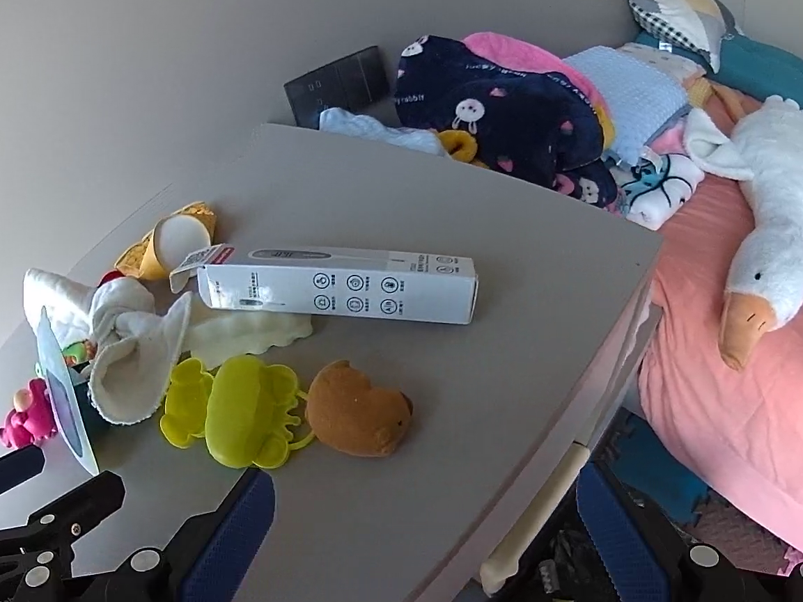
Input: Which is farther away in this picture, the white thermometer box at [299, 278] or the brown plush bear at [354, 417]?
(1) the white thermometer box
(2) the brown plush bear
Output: (1)
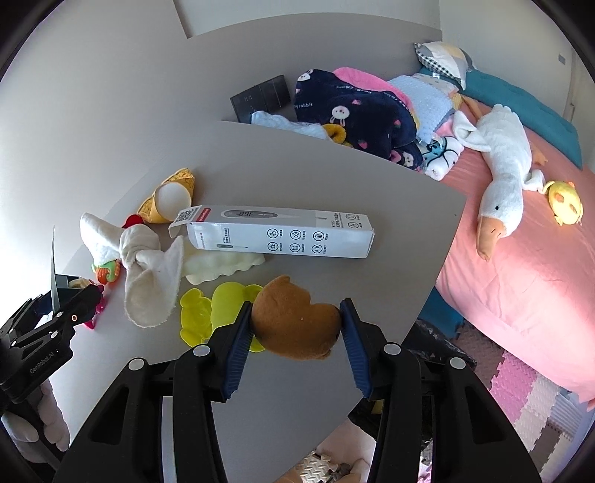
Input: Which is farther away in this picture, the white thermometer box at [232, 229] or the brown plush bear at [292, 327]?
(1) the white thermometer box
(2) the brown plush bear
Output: (1)
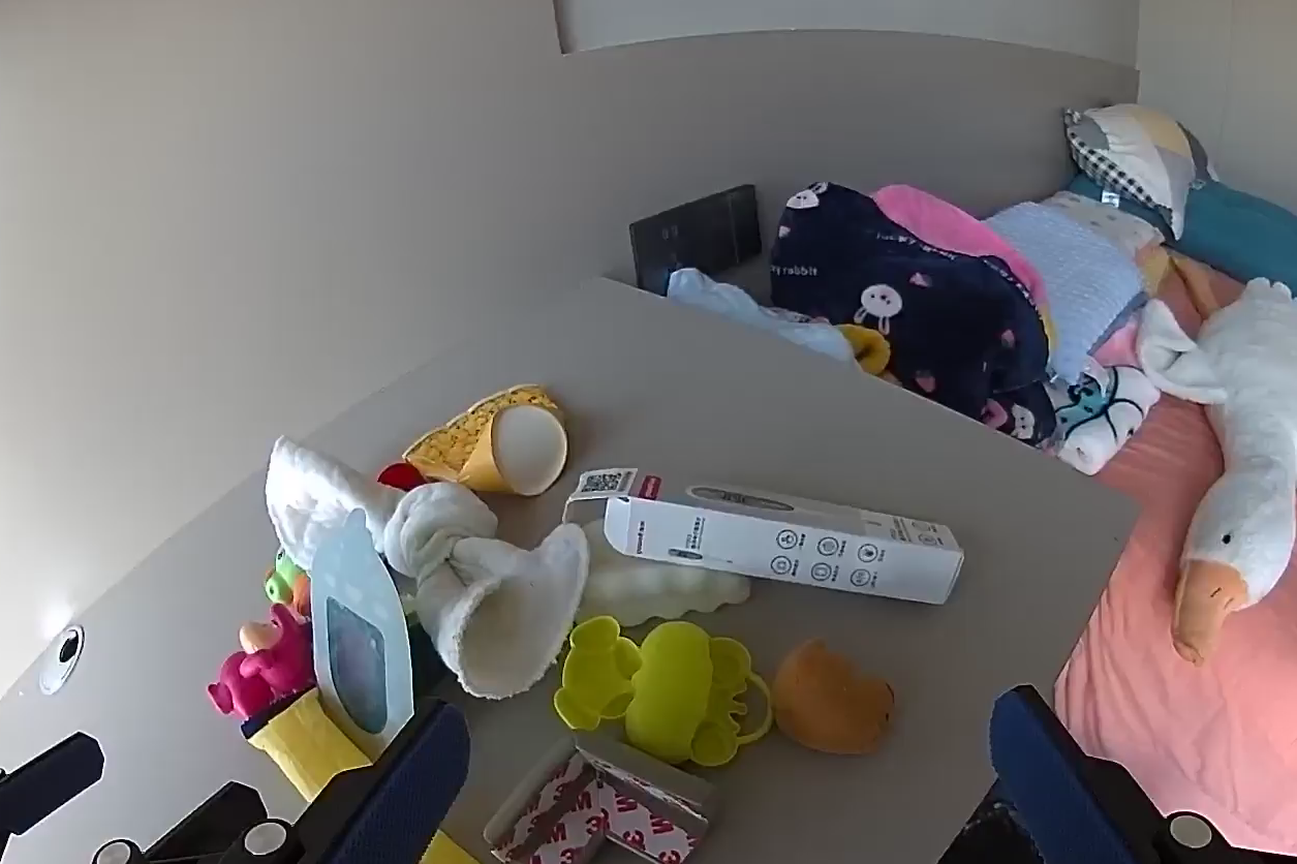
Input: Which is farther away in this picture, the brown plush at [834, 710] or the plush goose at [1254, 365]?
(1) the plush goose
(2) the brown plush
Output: (1)
